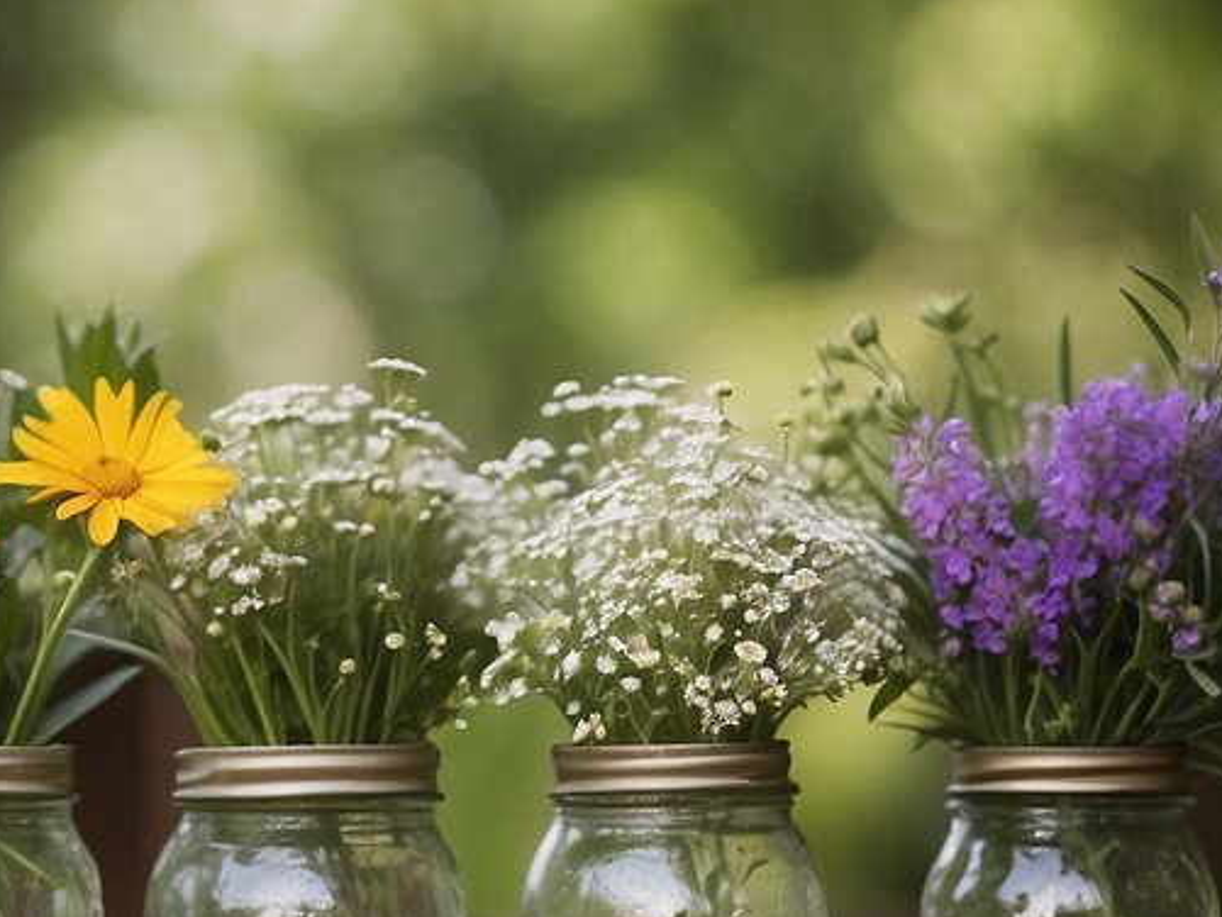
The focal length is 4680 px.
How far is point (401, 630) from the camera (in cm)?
117.3
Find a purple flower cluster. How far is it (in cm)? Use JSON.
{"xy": [1069, 520], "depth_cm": 113.2}
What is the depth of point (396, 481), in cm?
117.2
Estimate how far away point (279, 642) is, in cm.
117.4
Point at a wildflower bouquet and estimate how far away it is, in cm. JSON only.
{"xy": [1101, 708], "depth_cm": 116.6}
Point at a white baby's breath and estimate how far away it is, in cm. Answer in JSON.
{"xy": [669, 571], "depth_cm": 113.8}
